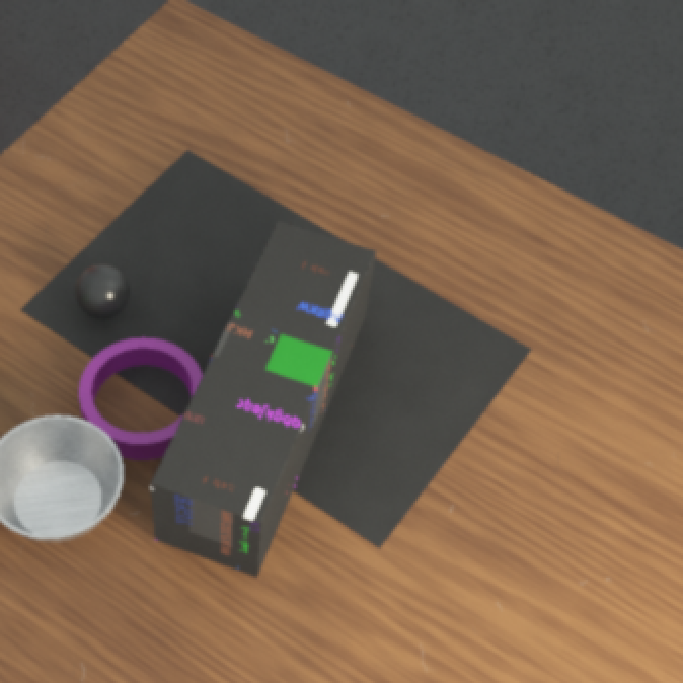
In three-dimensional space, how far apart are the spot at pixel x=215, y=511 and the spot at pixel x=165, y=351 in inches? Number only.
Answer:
7.0
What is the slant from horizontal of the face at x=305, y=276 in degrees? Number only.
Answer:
0
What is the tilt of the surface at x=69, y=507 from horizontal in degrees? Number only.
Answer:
0
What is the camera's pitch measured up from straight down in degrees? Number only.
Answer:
35
